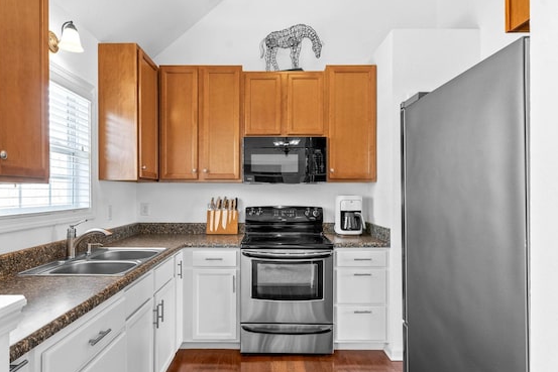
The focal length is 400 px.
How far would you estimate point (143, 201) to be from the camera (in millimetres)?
3665

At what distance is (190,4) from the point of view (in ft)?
10.8

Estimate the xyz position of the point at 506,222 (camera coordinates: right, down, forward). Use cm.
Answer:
(44, 7, 79)

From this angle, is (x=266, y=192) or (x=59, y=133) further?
(x=266, y=192)

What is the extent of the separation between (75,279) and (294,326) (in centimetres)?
173

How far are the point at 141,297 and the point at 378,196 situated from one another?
2050 millimetres

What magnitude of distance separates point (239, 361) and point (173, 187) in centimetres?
165

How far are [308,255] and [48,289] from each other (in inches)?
71.3

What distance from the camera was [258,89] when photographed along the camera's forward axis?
3410 millimetres

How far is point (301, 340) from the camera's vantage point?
2978mm

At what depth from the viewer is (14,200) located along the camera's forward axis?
1896mm

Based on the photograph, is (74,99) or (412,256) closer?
(412,256)

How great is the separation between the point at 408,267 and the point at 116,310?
1198 millimetres

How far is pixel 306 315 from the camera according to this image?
117 inches

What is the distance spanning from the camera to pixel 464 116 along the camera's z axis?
0.95 m

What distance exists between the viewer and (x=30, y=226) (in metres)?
1.98

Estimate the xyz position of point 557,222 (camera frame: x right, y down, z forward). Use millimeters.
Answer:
(432, 56, 638)

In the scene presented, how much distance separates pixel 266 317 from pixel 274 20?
8.56 ft

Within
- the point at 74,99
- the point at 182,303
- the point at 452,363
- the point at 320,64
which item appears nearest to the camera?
the point at 452,363

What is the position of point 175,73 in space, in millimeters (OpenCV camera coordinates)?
(-876, -952, 3363)

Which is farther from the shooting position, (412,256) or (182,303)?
(182,303)

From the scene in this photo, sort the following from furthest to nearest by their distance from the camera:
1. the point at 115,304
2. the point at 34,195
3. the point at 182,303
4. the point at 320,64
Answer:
the point at 320,64 > the point at 182,303 > the point at 34,195 > the point at 115,304

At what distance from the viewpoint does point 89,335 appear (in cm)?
142
